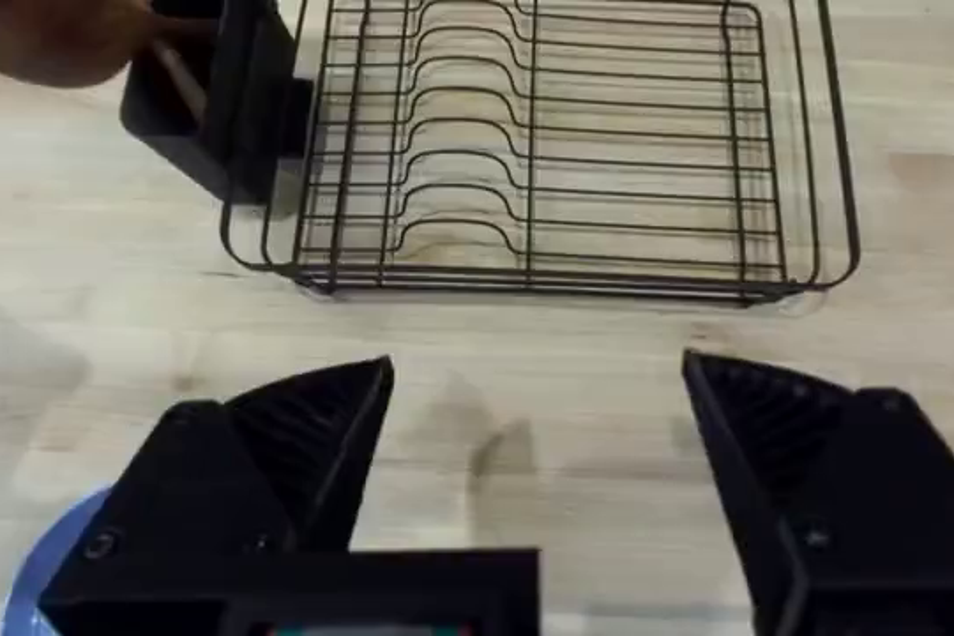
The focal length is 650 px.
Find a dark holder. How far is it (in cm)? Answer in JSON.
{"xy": [225, 151], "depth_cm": 41.0}
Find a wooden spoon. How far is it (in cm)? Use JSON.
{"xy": [55, 43], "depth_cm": 30.5}
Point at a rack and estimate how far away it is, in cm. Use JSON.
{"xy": [566, 149], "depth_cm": 52.7}
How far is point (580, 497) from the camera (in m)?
0.449
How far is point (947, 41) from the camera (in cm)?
56.7
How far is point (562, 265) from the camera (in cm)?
49.8
